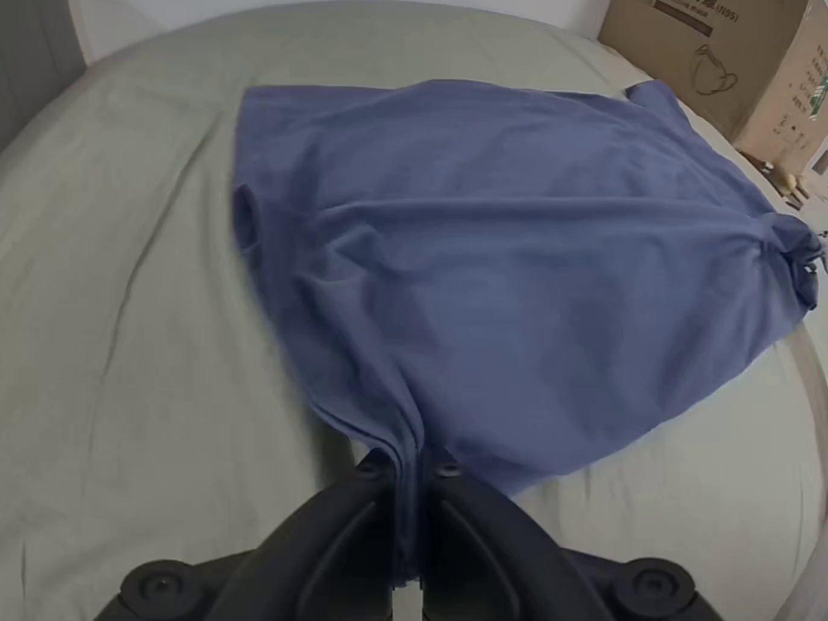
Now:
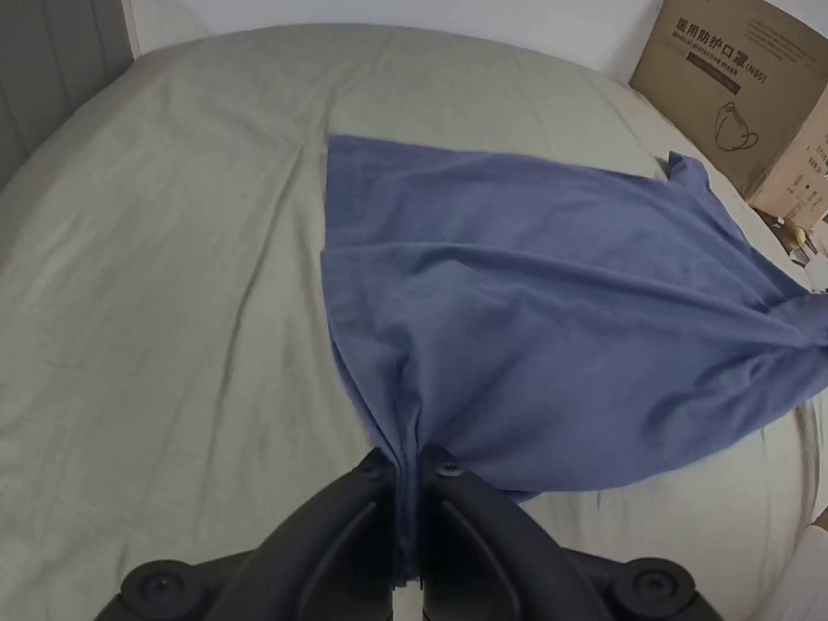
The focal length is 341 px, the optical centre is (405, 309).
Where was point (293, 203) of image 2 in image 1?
[204, 160]
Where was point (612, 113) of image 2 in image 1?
[577, 58]
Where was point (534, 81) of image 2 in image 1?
[490, 32]
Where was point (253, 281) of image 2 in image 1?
[151, 243]
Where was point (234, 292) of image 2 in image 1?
[131, 257]
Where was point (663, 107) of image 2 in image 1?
[634, 57]
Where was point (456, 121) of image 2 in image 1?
[396, 66]
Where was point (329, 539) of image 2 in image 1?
on the gripper
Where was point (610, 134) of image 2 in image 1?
[575, 74]
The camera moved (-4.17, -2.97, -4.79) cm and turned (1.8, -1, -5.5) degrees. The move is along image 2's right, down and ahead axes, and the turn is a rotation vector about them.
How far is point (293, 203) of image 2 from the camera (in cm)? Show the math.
Match in image 1: (204, 160)
Lens distortion: too large to triangulate
Depth ≈ 26.1 cm
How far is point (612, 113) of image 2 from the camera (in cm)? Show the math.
Match in image 1: (577, 58)
Lens distortion: too large to triangulate
Depth ≈ 53.6 cm
